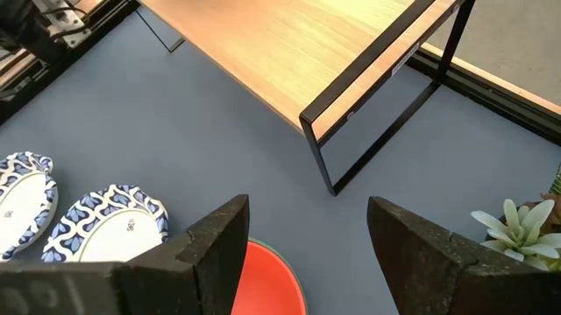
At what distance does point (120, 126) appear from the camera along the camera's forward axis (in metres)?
0.495

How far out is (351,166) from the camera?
363 mm

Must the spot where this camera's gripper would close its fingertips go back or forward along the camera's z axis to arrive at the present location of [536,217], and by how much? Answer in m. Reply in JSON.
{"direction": "forward", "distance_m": 0.101}

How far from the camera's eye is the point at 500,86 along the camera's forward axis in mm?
342

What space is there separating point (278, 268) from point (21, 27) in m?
0.636

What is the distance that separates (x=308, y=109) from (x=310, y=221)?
0.190 m

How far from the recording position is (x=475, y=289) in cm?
5.1

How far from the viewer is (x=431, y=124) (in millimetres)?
360

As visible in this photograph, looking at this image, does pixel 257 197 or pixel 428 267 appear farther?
pixel 257 197

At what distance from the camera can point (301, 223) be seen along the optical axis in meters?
0.351

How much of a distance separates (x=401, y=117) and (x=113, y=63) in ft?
1.825

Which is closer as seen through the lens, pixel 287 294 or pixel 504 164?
pixel 287 294

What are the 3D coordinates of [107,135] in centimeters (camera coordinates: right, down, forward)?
(-30.9, -4.3, 49.4)

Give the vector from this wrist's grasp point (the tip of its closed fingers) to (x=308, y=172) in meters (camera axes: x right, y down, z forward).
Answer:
(0.021, -0.001, 0.266)

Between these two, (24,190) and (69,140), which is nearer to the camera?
(24,190)

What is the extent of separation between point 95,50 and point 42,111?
0.543ft

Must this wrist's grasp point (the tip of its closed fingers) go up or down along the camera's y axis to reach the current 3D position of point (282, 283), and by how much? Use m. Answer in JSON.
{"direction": "down", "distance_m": 0.107}

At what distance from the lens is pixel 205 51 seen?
0.997 ft

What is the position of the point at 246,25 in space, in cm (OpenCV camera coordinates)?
(-4.1, -14.6, 30.9)

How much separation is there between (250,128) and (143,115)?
20.7 cm

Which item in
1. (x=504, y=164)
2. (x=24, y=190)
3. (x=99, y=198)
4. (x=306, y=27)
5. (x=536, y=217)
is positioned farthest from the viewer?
(x=24, y=190)

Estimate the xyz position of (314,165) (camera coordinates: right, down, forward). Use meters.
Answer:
(0.040, 0.008, 0.377)

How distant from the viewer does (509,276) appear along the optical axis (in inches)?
1.76

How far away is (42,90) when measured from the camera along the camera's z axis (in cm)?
59.6

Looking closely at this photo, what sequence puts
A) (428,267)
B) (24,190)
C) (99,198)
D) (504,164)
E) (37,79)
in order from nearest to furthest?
(428,267) < (504,164) < (99,198) < (24,190) < (37,79)

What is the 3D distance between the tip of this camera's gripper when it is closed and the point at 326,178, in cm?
18.7

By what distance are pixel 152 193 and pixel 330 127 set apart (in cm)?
31.8
